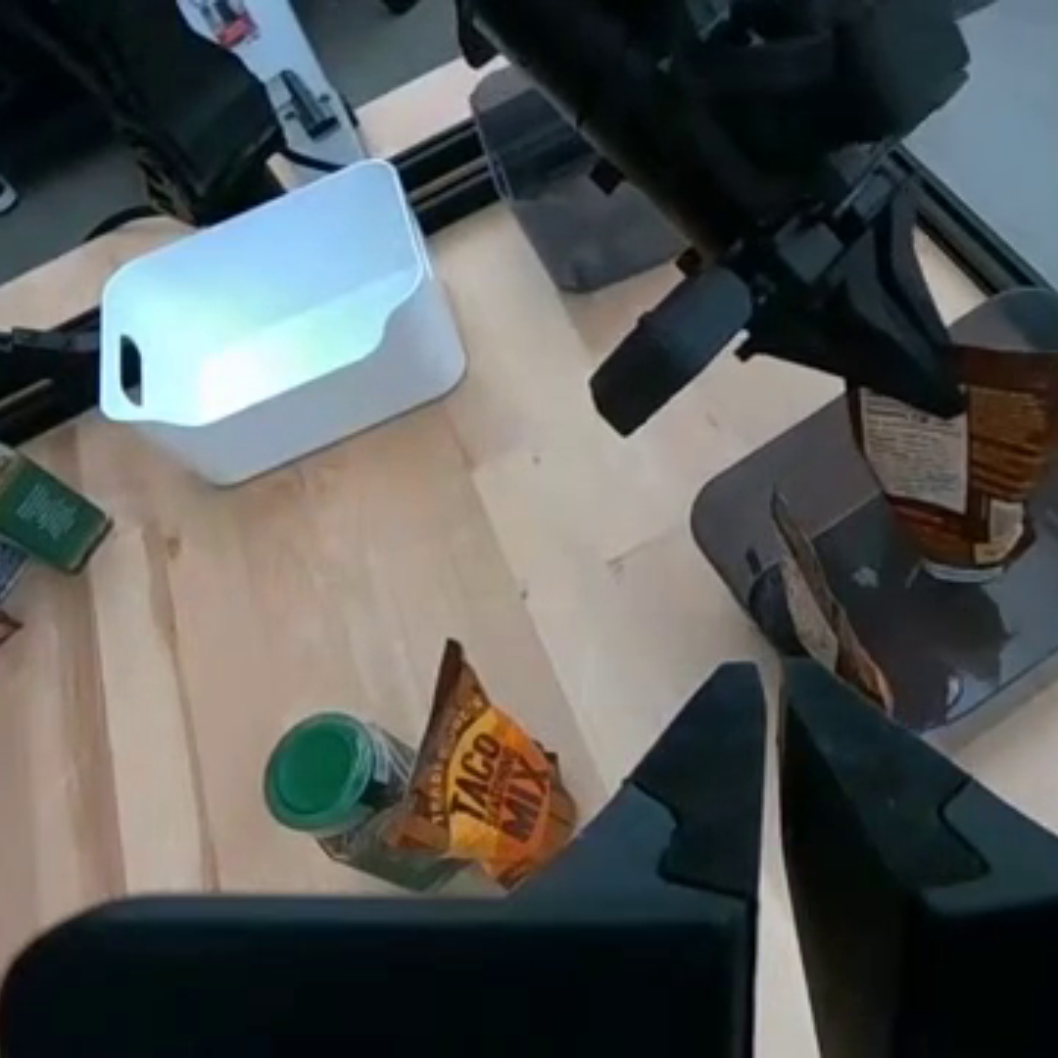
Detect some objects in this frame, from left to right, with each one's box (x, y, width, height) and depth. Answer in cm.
1. green lid spice jar: [264, 714, 200, 176], 34.7 cm
2. orange taco mix packet: [391, 641, 185, 247], 36.9 cm

